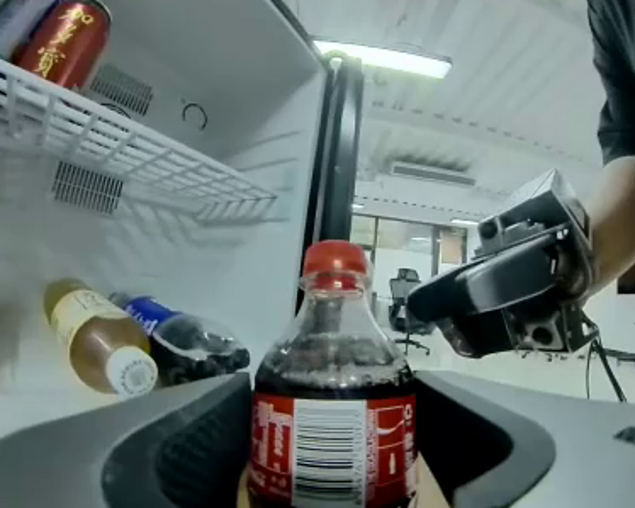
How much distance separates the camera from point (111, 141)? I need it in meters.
approximately 0.188 meters

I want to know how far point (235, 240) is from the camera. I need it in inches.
approximately 14.0 inches

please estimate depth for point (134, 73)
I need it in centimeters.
approximately 28.3 centimeters

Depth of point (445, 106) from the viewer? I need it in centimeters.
approximately 243.6 centimeters

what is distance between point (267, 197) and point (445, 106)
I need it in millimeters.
approximately 3031 millimeters

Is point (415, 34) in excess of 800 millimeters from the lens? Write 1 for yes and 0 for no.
1

